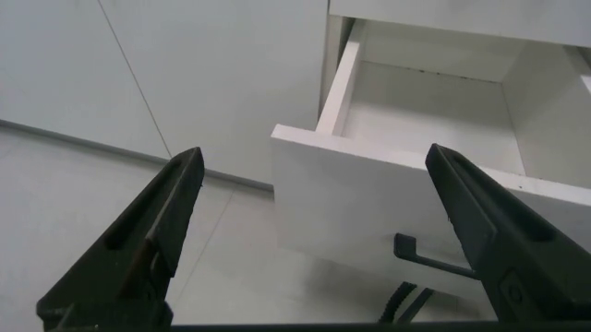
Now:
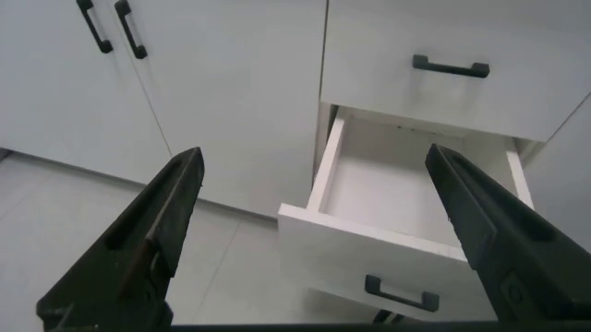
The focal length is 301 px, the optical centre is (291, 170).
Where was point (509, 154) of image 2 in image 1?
[585, 79]
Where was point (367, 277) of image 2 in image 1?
[397, 236]
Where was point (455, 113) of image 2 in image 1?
[515, 18]
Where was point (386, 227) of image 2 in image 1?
hidden
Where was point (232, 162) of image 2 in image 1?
[220, 113]
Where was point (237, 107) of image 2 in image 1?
[222, 31]
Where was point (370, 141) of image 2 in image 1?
[388, 86]
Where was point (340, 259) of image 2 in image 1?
[359, 211]
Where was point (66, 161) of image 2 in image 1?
[34, 124]
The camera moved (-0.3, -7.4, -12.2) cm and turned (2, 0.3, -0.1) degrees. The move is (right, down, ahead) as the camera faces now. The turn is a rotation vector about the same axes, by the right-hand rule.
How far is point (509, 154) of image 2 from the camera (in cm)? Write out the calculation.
Same point in image 1: (585, 79)
Lens distortion: too large to triangulate
Estimated depth ≈ 49.9 cm
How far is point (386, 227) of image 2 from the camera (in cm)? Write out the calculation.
Same point in image 1: hidden, so can't triangulate
Estimated depth ≈ 56.0 cm
